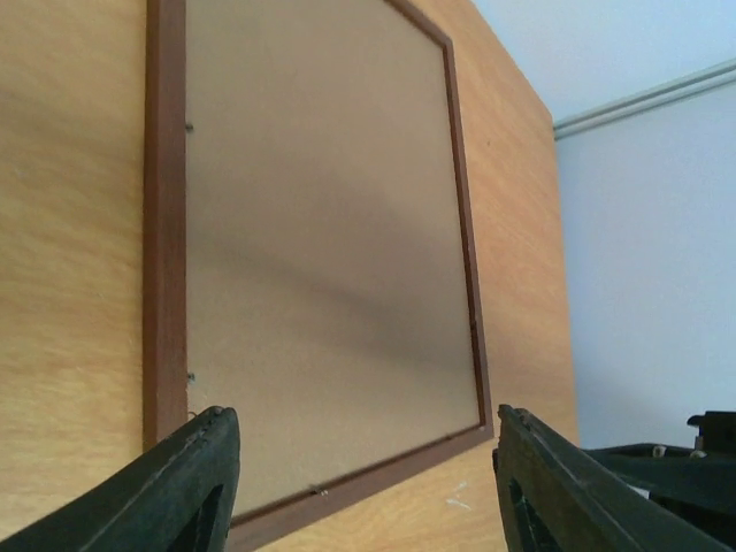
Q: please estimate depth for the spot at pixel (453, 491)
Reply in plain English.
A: The range from the camera to the spot at pixel (453, 491) is 40.0 centimeters.
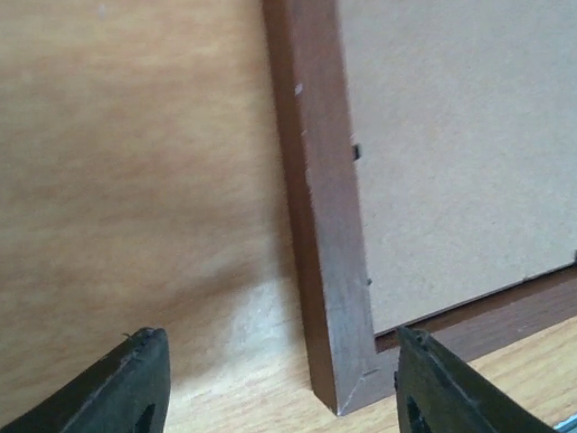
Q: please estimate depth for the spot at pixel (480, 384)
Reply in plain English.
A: The range from the camera to the spot at pixel (480, 384) is 7.0 centimeters.
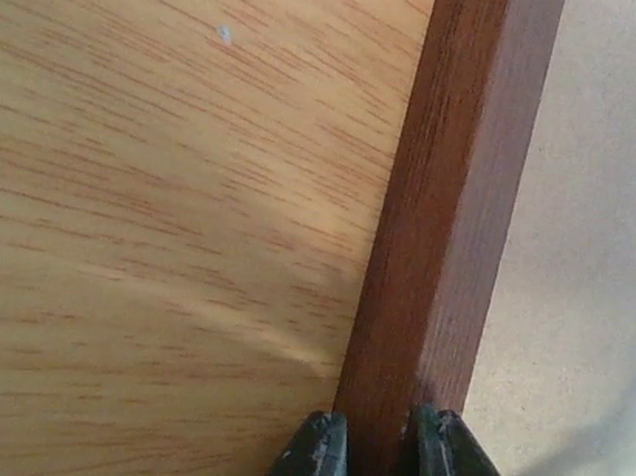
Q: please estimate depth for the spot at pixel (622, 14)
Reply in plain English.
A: The range from the camera to the spot at pixel (622, 14) is 13.0 centimeters.
